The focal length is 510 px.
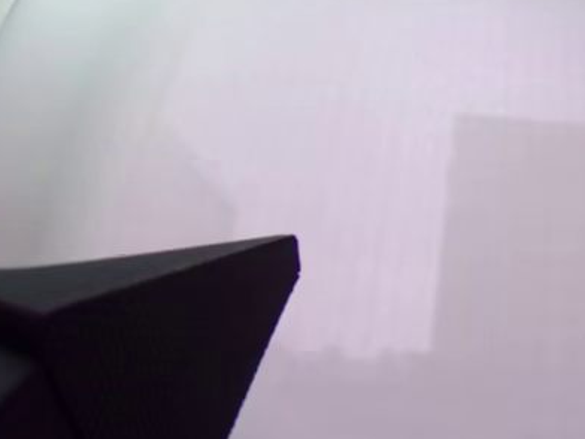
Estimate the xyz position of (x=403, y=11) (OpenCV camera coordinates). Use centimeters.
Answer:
(19.6, -38.5, 88.0)

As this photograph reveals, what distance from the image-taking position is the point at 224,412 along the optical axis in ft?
0.289

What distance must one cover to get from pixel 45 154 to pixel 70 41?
12.01 inches

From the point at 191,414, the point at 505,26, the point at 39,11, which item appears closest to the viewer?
the point at 191,414

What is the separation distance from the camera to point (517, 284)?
0.673 m

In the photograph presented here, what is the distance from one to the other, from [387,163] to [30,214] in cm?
75.1

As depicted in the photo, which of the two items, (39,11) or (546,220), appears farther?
(39,11)

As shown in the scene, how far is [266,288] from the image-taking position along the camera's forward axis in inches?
3.95

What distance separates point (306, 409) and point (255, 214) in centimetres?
31.4

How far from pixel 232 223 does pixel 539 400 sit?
53.6 cm

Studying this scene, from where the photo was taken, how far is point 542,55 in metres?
0.766

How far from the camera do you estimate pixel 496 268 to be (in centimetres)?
69.1

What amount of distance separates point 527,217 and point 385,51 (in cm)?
38.6

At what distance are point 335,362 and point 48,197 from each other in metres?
0.669

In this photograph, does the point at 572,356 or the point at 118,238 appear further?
the point at 118,238

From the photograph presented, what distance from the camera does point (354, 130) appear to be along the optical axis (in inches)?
32.63

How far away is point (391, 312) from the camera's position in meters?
0.720

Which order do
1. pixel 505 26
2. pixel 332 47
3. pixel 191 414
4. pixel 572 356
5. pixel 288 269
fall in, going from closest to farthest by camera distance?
pixel 191 414 → pixel 288 269 → pixel 572 356 → pixel 505 26 → pixel 332 47

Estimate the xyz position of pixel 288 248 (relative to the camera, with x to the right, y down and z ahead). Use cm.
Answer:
(-0.1, 0.6, 10.8)

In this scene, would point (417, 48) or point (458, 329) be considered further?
point (417, 48)

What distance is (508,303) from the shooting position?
0.669 metres

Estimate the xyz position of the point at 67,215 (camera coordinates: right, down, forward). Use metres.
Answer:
(-0.455, 0.013, 0.960)

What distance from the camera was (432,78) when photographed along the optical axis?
2.681 ft
